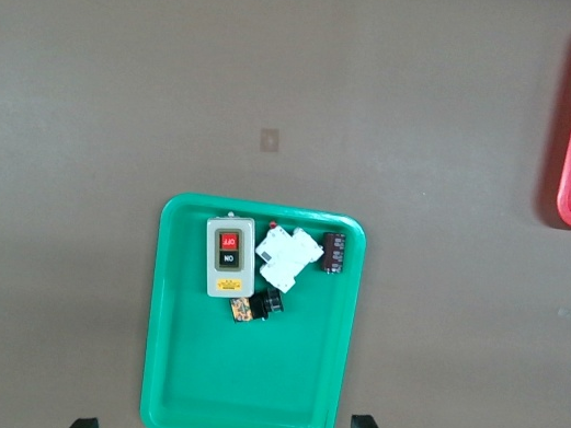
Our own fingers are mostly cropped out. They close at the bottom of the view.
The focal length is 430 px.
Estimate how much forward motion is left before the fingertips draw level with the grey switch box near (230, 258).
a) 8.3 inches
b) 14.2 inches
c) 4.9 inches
b) 14.2 inches
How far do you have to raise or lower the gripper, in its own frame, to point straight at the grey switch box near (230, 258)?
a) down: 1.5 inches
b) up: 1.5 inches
b) up: 1.5 inches
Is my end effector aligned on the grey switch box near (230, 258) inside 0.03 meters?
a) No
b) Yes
a) No
